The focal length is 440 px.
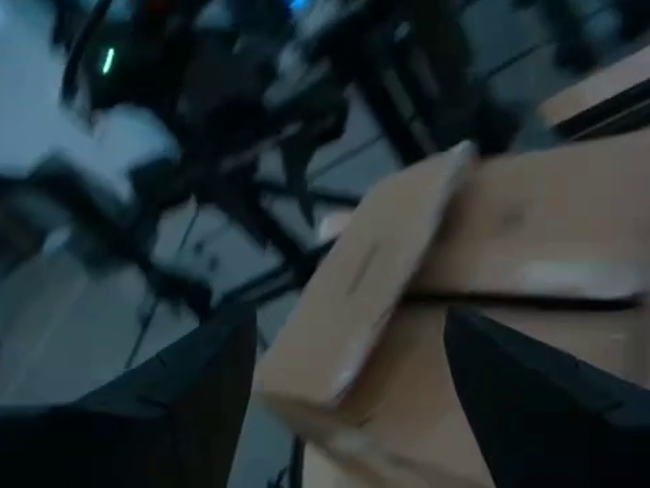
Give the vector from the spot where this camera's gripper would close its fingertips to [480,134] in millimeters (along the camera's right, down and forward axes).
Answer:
(207, -170, 509)

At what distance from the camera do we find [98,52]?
0.335 meters

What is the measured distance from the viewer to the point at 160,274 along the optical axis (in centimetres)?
84.0

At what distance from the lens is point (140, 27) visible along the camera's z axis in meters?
0.343

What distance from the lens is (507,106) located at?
0.631m

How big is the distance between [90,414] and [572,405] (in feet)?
0.205

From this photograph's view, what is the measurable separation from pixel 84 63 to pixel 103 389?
35.0cm

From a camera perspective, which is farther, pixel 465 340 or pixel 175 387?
pixel 465 340

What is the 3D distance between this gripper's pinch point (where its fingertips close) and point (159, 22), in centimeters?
33.8

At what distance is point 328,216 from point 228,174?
1.794 feet

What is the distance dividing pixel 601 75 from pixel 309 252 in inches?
22.33

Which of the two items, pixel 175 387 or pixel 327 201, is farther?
pixel 327 201

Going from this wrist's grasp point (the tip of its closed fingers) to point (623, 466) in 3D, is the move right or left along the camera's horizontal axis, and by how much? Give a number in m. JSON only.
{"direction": "right", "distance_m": 0.030}

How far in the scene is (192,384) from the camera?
0.065 metres

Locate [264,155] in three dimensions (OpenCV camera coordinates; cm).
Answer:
(-5.1, -7.5, 37.1)

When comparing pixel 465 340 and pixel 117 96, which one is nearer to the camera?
pixel 465 340

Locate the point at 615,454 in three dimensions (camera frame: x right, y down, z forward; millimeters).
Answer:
(36, 26, 56)

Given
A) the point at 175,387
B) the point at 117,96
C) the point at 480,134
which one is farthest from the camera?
the point at 480,134

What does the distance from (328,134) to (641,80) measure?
565 millimetres

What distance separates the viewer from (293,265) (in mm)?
779

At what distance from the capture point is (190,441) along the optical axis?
2.54 inches

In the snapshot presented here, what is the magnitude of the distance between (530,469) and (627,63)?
851mm

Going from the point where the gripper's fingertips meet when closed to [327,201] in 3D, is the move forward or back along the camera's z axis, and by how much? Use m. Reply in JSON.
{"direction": "forward", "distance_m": 0.589}

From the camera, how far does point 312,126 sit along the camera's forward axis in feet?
1.207

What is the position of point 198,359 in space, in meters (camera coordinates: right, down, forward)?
(-0.021, 0.019, 0.073)

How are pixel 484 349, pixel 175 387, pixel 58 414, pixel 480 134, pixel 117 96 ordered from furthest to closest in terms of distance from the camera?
pixel 480 134
pixel 117 96
pixel 484 349
pixel 175 387
pixel 58 414

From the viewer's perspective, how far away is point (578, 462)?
0.204 feet
